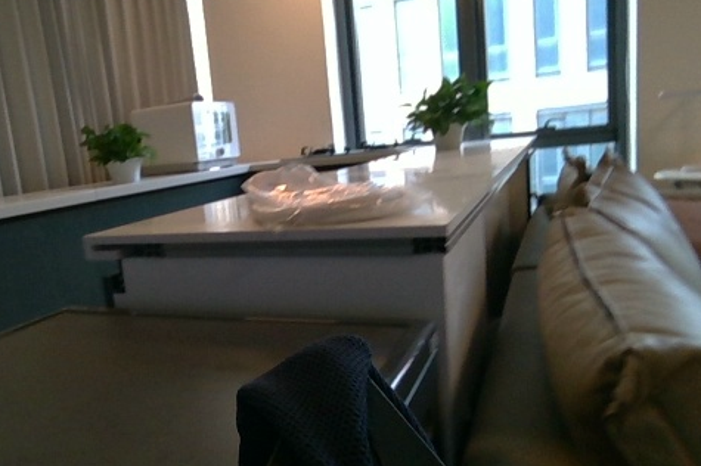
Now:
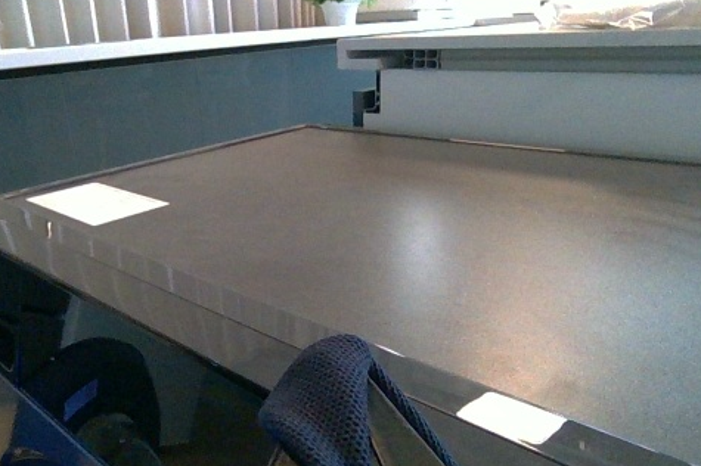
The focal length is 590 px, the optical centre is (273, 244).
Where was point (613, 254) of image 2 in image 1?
hidden
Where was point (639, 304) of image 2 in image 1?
hidden
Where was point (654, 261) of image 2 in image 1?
hidden
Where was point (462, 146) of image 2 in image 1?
[184, 321]
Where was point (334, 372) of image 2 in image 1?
on the gripper
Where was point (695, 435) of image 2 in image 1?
out of view
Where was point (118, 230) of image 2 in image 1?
out of view
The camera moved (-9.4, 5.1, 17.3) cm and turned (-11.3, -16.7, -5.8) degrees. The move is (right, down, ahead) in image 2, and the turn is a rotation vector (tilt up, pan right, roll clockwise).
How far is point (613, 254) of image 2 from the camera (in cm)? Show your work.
Same point in image 1: hidden, so can't triangulate
Depth by eye ≈ 35.3 cm
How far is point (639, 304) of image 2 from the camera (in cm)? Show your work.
Same point in image 1: hidden, so can't triangulate
Depth by eye ≈ 28.9 cm
